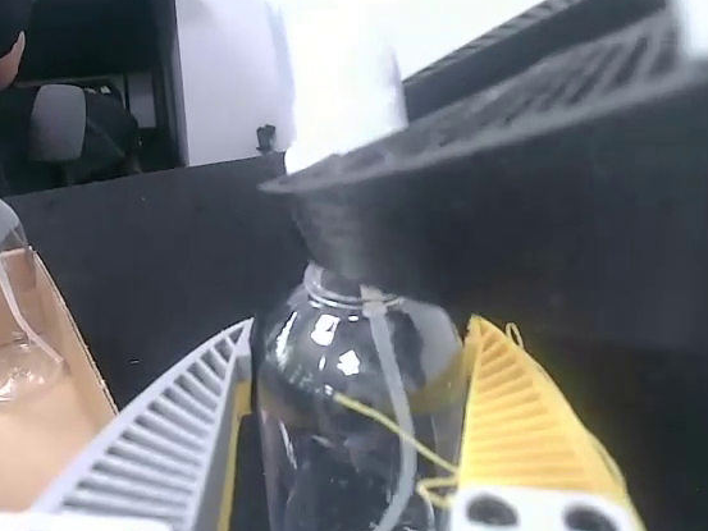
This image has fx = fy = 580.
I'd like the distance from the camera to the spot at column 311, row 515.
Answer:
12.9 cm
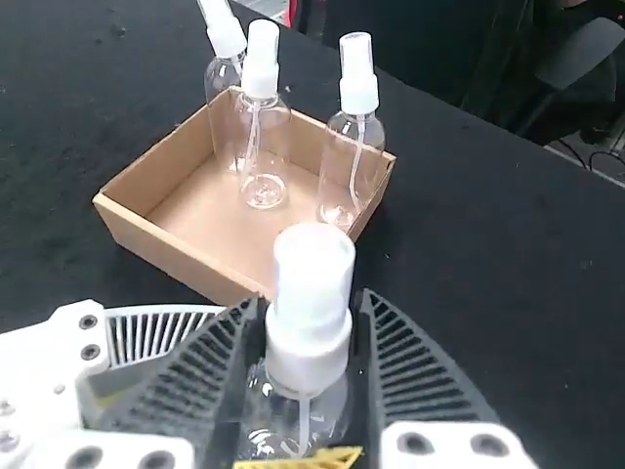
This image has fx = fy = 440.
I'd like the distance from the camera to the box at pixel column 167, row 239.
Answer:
27.0 cm
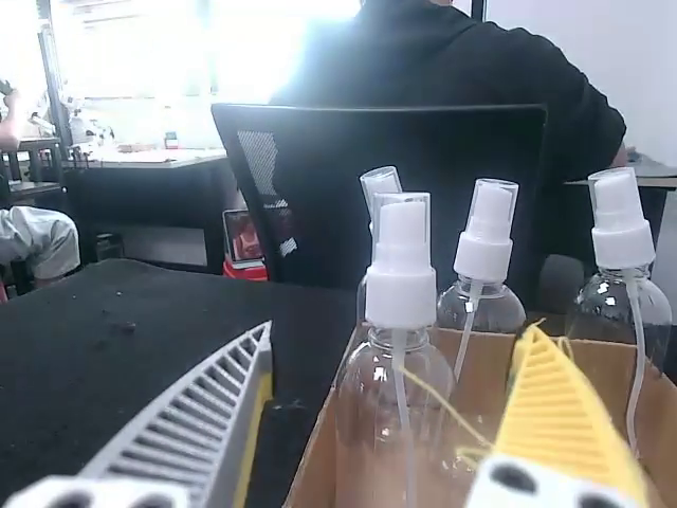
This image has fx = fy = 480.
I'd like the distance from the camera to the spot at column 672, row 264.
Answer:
151.0 cm
